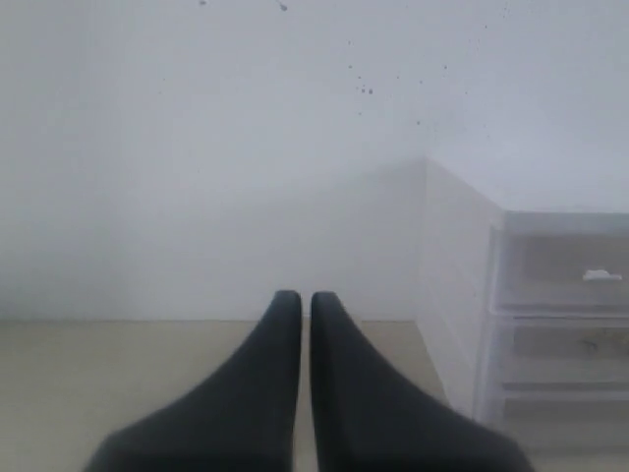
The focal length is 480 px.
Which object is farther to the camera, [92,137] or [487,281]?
[92,137]

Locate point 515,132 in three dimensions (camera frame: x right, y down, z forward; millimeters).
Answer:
(257, -104, 618)

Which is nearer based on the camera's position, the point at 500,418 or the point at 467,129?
the point at 500,418

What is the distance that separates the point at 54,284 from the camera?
67.9cm

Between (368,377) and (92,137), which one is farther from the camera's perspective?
(92,137)

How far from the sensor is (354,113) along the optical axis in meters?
0.612

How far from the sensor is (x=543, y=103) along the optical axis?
60.9 cm

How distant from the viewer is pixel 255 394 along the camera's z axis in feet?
0.247

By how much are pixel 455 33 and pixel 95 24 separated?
434mm

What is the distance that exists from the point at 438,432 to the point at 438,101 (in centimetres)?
58.7

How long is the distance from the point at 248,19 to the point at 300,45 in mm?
69

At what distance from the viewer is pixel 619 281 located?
411 millimetres

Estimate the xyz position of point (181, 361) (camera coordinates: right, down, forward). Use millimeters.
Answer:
(-162, 181, 601)

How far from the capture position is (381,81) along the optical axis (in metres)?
0.602

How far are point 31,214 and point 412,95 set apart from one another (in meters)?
0.523

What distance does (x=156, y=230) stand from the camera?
2.143 feet

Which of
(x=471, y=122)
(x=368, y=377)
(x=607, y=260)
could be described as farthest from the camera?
(x=471, y=122)

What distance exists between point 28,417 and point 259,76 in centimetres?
45.6

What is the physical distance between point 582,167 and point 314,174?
345mm

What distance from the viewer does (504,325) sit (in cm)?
41.6

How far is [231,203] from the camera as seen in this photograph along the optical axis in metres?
0.642

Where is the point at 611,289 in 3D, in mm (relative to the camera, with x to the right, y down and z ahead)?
(252, 63, 412)

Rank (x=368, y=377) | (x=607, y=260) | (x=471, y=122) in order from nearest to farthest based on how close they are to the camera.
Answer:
(x=368, y=377) → (x=607, y=260) → (x=471, y=122)
